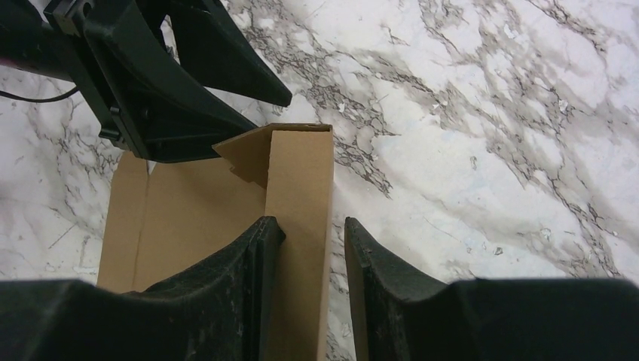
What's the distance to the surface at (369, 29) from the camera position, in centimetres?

31.2 centimetres

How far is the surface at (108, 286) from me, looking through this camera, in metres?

0.270 metres

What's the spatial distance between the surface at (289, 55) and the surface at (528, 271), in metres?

0.285 metres

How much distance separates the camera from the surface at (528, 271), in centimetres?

27.4 centimetres

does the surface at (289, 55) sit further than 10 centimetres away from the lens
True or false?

True

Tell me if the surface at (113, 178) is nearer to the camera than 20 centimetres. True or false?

False

